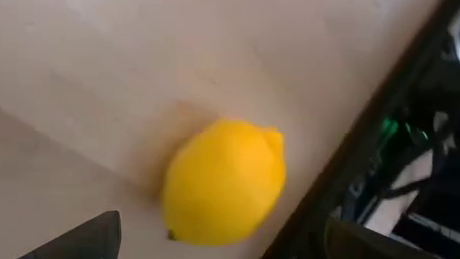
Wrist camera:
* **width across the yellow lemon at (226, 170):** 58 millimeters.
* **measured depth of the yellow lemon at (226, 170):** 155 millimeters.
